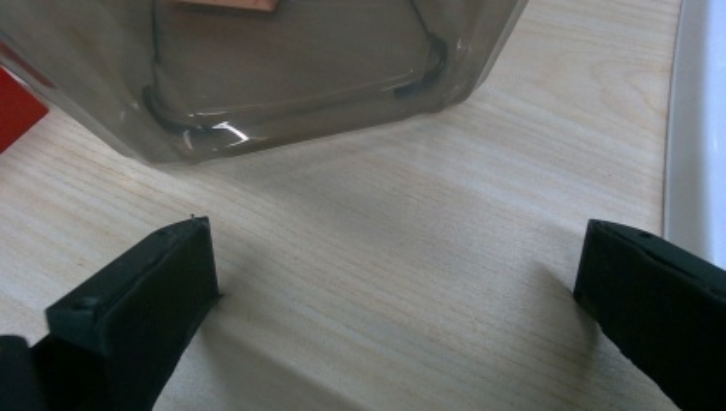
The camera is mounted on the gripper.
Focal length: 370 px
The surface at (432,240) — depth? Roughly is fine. The surface at (432,240) sits about 0.10 metres away.
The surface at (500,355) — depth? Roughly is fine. The surface at (500,355) sits about 0.09 metres away.
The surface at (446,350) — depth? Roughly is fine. The surface at (446,350) sits about 0.09 metres away.
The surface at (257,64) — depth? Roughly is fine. The surface at (257,64) sits about 0.13 metres away.
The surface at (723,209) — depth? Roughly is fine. The surface at (723,209) sits about 0.10 metres away.
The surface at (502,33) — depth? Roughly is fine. The surface at (502,33) sits about 0.14 metres away.
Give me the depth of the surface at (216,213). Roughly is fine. The surface at (216,213) sits about 0.11 metres away.
